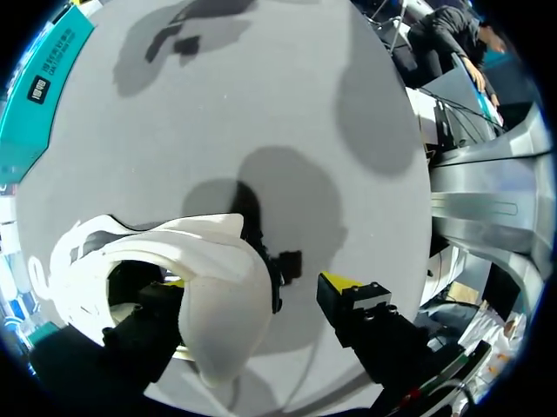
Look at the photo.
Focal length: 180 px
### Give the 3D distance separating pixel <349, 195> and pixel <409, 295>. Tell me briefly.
About 192 millimetres apart.

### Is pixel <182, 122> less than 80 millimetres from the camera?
Nope

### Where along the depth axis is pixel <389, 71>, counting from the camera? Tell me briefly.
Estimated at 172 millimetres.

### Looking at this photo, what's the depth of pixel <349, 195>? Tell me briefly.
Approximately 173 millimetres.

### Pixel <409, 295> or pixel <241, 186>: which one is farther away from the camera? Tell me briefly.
Looks like pixel <409, 295>.

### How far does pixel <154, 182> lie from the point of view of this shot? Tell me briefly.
Roughly 152 millimetres.

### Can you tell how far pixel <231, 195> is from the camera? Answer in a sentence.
Its depth is about 162 millimetres.

